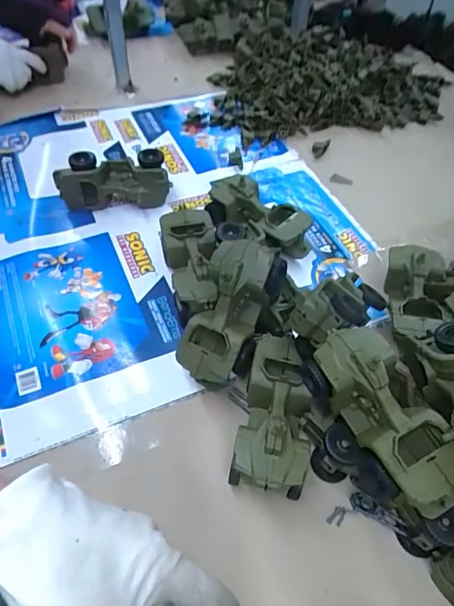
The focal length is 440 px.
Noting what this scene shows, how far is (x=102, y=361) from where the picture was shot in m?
0.59

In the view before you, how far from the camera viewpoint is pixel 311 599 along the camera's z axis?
44.2cm

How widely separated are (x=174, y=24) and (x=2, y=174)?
683 mm

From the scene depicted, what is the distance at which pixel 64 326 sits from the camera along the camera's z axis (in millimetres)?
618

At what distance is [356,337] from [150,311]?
1.002ft

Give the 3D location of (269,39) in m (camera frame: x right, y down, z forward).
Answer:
(0.100, -0.615, 1.026)

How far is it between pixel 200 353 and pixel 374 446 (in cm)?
22.3

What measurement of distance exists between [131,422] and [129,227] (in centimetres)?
34.6

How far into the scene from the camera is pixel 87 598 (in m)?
0.22

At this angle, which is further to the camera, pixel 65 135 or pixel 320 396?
pixel 65 135

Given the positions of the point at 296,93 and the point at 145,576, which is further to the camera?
the point at 296,93

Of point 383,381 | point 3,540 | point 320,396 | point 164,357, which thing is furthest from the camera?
point 164,357

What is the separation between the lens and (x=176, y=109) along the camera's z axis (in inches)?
38.12

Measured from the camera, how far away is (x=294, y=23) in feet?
3.62

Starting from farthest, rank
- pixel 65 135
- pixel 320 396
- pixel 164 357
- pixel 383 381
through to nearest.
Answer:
pixel 65 135, pixel 164 357, pixel 320 396, pixel 383 381

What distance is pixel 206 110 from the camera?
3.172 feet

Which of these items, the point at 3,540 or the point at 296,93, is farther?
the point at 296,93

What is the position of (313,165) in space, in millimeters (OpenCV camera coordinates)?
(173, -274, 872)

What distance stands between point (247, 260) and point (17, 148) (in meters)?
0.60

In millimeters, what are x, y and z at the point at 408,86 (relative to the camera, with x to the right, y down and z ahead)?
(417, -494, 1004)

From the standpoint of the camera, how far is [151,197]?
746 mm

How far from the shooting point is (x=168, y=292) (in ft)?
2.16

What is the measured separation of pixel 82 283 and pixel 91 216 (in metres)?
0.15
